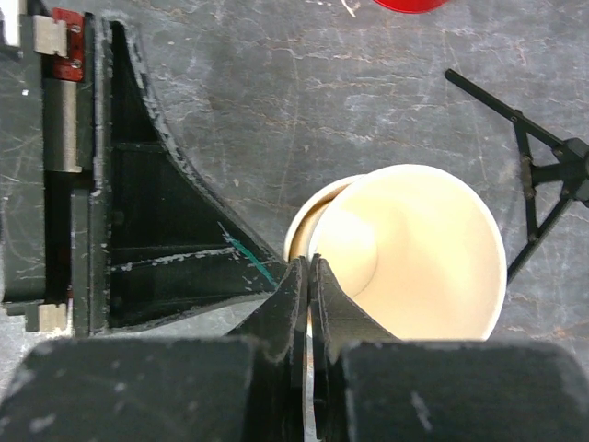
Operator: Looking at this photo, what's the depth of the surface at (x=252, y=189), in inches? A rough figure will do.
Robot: The depth is 12 inches.
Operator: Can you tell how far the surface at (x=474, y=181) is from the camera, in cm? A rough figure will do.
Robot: Estimated at 32 centimeters.
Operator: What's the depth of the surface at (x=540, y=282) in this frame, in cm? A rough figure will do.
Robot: Depth: 32 centimeters.
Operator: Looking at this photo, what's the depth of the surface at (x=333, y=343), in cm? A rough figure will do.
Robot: I'd say 7 centimeters.
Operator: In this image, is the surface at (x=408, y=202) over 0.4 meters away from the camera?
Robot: no
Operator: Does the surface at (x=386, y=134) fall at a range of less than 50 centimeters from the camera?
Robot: yes
